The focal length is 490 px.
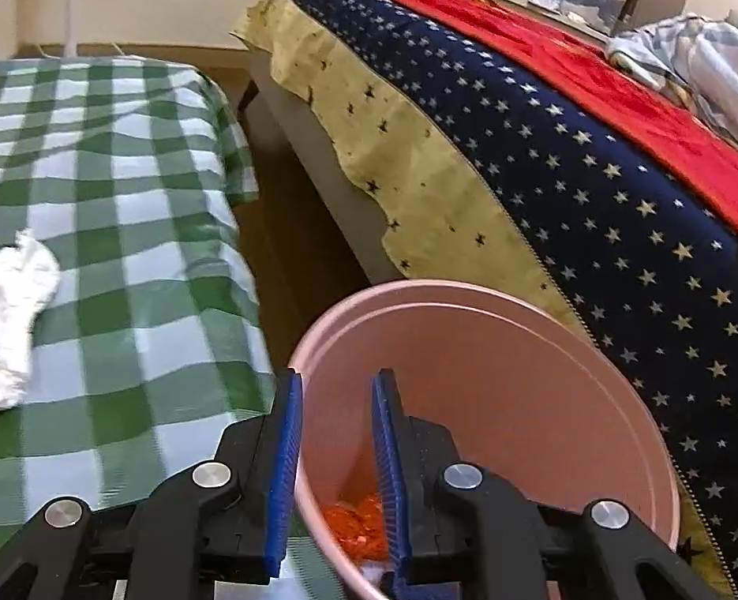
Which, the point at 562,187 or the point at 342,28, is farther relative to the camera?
the point at 342,28

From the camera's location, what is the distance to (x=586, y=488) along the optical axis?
12.46 inches

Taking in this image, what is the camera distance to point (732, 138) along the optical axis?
0.58m

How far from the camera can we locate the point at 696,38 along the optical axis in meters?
0.66

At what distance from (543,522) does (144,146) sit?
1.188 ft

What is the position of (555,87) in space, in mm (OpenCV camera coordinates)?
(165, -181, 373)

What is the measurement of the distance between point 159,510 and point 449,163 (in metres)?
0.43

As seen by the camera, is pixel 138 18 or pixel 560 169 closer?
pixel 560 169

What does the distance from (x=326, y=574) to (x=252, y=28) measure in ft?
3.79

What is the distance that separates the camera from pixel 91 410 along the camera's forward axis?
0.18 metres

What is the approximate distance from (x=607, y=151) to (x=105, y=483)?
366mm

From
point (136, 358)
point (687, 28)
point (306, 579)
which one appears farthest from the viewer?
point (687, 28)

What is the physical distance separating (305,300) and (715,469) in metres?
0.66

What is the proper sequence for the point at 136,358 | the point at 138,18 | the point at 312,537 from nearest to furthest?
1. the point at 312,537
2. the point at 136,358
3. the point at 138,18

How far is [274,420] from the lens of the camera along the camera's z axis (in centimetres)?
9.9

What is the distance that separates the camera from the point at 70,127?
332 mm

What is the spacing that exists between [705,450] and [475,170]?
11.98 inches

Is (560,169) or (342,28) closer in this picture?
(560,169)

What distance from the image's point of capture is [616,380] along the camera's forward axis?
313 mm

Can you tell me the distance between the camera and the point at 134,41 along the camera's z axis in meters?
1.23

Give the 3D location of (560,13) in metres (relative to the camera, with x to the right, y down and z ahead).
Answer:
(0.911, -1.290, 1.836)

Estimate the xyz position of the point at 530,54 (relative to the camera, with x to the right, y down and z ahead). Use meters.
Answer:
(0.165, -0.241, 0.422)

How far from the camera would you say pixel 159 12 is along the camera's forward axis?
47.42 inches
